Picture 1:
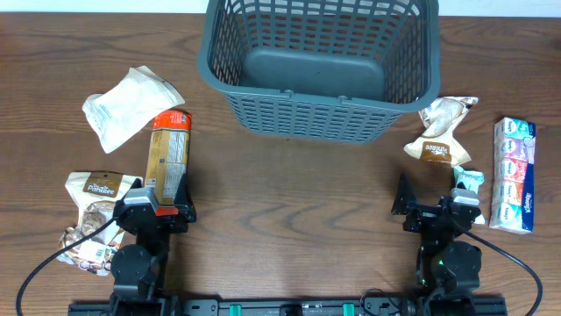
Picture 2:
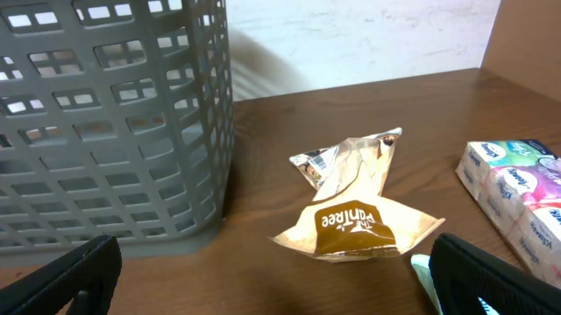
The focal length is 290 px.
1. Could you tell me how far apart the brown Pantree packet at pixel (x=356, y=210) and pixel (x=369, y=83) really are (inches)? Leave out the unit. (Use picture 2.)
17.8
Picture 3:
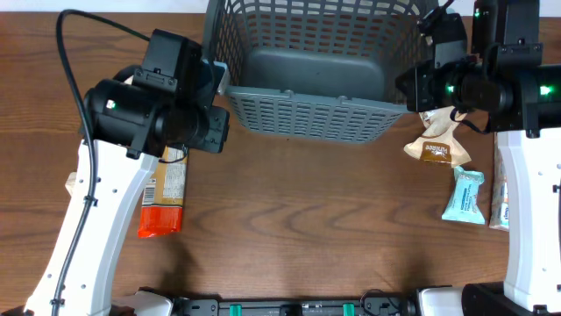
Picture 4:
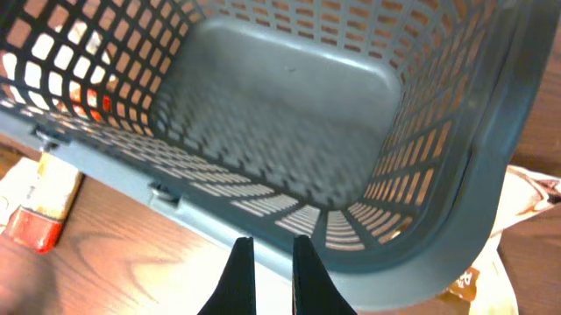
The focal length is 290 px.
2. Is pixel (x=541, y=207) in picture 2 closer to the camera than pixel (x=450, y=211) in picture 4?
no
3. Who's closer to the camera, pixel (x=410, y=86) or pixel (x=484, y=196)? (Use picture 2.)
pixel (x=484, y=196)
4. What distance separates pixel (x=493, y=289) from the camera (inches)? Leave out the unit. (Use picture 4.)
12.8
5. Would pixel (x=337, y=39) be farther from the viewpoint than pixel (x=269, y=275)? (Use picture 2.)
yes
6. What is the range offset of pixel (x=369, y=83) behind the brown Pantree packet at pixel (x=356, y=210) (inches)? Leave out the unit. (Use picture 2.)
14.8
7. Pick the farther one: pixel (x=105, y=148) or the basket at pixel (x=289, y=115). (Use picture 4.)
basket at pixel (x=289, y=115)
